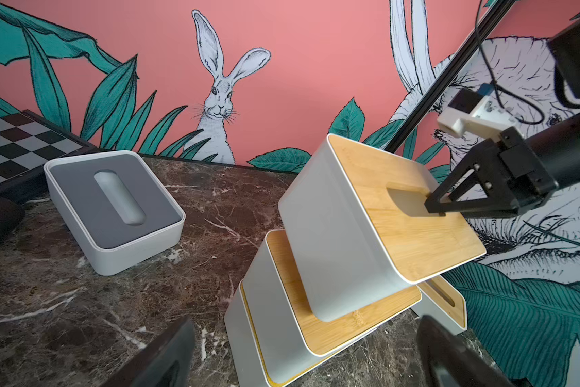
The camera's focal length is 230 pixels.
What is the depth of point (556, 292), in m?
0.559
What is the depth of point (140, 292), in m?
0.331
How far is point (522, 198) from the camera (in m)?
0.217
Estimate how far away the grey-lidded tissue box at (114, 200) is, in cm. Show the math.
Physical size: about 18.8 cm
Edge pixels: (87, 154), (148, 257)
Size in the image = sqrt((148 - 87)^2 + (257 - 154)^2) = 120 px
Distance from the camera = focal length * physical size / size in the image = 230 * 18.8 / 120 = 36.0 cm
